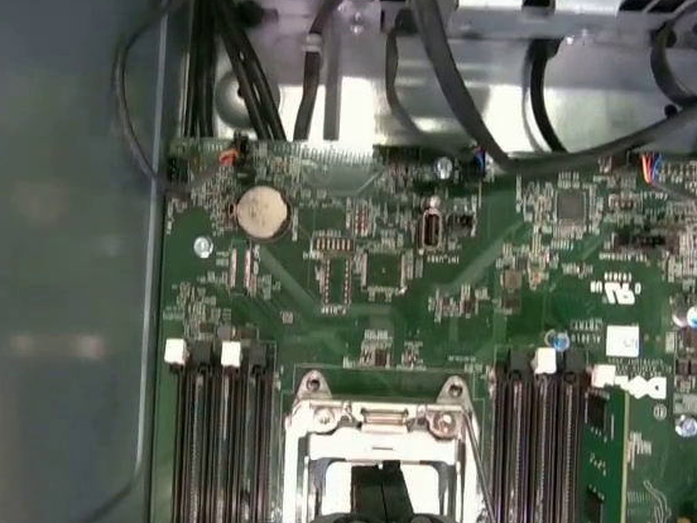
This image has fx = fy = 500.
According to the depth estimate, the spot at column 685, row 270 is 199 millimeters from the camera.
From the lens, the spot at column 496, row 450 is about 191 millimeters away.
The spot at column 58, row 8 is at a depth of 132 millimeters.
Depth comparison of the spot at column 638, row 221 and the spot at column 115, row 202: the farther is the spot at column 638, row 221.
